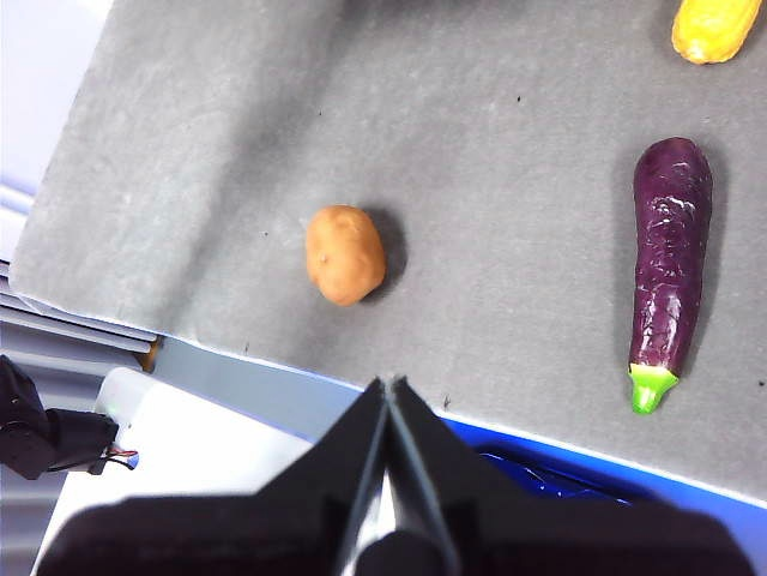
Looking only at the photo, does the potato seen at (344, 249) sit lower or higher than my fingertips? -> higher
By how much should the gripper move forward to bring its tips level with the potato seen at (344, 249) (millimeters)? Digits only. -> 289
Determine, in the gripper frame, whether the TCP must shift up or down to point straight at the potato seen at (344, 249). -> down
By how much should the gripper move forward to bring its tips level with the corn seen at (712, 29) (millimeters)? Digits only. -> 257
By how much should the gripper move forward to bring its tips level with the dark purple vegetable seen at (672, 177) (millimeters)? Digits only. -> 204
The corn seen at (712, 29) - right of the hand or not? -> yes
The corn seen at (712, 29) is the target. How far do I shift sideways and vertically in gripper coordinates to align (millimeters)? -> right 200 and up 100
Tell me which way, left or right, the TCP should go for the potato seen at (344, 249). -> left
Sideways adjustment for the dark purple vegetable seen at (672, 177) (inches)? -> right 6
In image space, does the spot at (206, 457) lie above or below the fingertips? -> below
